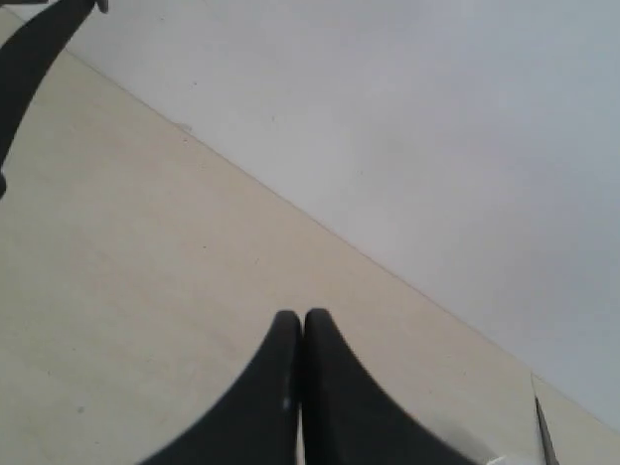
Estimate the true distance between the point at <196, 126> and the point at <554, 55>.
0.395 meters
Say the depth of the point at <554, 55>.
0.463 meters
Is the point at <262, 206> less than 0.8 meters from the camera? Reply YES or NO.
YES
